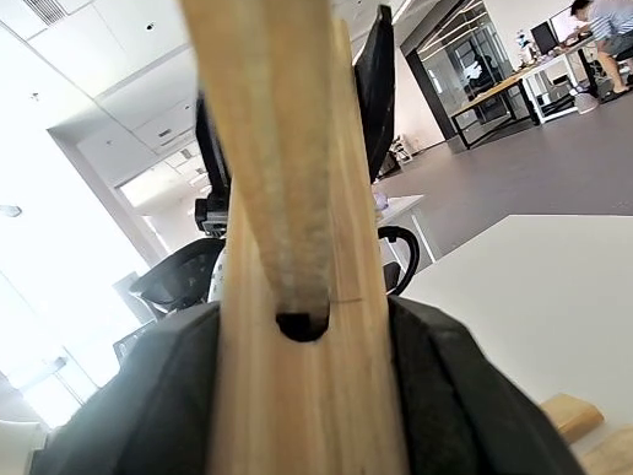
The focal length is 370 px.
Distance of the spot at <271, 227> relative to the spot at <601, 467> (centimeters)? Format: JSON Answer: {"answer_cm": 32.9}
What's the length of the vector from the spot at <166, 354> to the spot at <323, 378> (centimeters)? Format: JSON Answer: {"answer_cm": 3.1}
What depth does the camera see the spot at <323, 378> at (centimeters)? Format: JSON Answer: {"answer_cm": 7.5}
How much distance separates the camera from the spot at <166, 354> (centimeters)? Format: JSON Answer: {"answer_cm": 6.6}
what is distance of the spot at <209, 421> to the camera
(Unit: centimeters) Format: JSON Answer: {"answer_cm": 7.3}
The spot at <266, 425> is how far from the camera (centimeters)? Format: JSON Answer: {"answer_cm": 7.3}
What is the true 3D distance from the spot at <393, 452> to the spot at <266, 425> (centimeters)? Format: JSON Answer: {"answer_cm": 2.6}
